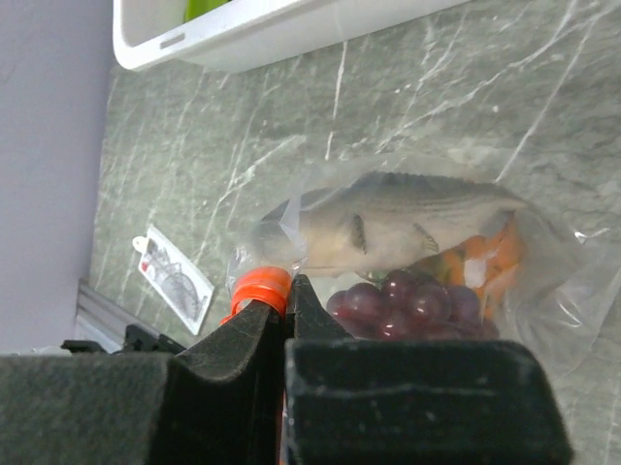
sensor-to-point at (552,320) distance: 0.313 m.
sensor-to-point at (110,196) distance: 0.733 m.
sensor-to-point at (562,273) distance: 0.310 m.
